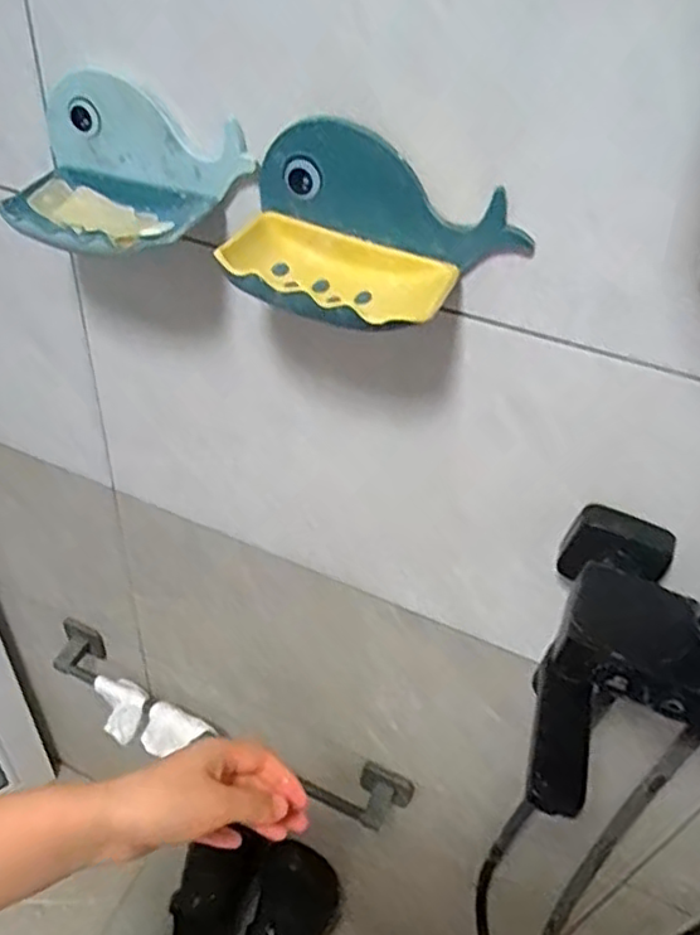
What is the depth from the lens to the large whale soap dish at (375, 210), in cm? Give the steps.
Edges: (273, 142), (531, 255)
Actual size parallel to the image plane ≈ 15.5 cm
Size in the image = √((531 - 273)² + (255 - 142)²) = 282 px
Focal length ≈ 740 px
Depth = focal length × actual size / size in the image = 740 × 15.5 / 282 = 40.7 cm
